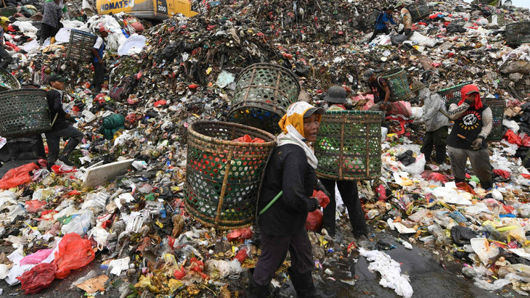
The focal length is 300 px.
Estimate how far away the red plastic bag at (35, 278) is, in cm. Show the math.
Edge pixels: (21, 287), (56, 267)
Real size ~ 33.5 cm
Size in pixels = sqrt((56 - 21)**2 + (287 - 267)**2) = 40 px
Distance from the camera = focal length * real size / size in pixels = 300 * 33.5 / 40 = 251.2 cm
